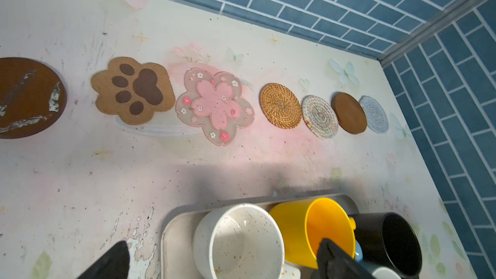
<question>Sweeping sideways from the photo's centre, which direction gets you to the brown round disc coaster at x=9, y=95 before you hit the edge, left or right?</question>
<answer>left</answer>
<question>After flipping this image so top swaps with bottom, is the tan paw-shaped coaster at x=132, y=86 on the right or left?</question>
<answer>left</answer>
